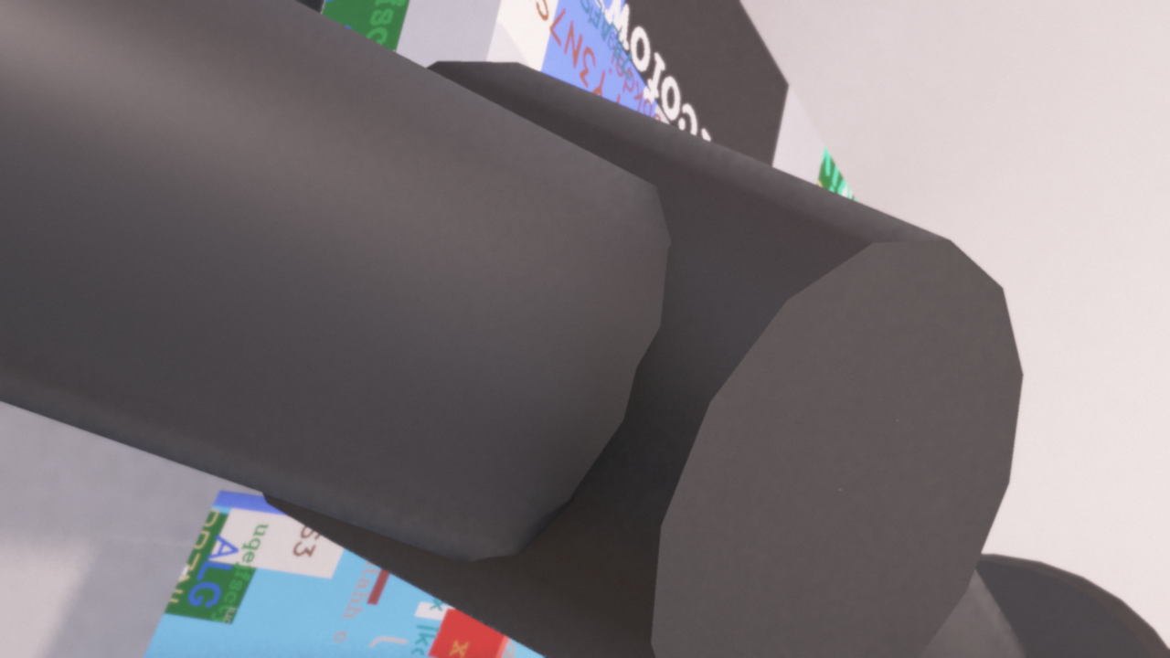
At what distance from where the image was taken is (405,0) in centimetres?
71.1

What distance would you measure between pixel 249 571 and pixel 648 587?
0.286m

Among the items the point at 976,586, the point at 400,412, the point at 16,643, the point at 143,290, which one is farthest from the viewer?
the point at 16,643

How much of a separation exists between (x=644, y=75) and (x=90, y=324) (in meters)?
0.272

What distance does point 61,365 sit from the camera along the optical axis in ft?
1.657

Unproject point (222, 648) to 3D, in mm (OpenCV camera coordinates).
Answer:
(-79, 70, 839)

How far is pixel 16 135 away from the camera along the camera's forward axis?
47.1 cm

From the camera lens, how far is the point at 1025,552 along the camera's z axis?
0.807m

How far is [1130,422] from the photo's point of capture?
81.5 cm

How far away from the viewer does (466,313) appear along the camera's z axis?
0.545 m

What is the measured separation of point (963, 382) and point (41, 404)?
0.165m

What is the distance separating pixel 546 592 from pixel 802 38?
34.3 cm

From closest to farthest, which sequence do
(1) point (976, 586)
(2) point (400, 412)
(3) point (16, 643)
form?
(2) point (400, 412) < (1) point (976, 586) < (3) point (16, 643)

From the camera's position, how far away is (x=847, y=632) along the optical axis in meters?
0.617

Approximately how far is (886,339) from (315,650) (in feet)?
0.864

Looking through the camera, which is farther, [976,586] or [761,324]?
[976,586]

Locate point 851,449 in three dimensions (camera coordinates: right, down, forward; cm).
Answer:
(4.2, 1.9, 60.0)

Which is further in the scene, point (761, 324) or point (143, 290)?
point (761, 324)

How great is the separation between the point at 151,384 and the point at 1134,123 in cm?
39.2

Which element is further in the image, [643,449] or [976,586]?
[976,586]

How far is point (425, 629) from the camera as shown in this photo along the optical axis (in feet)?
2.690

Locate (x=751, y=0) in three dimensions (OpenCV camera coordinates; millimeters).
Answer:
(40, -79, 927)

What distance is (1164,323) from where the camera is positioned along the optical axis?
826 mm
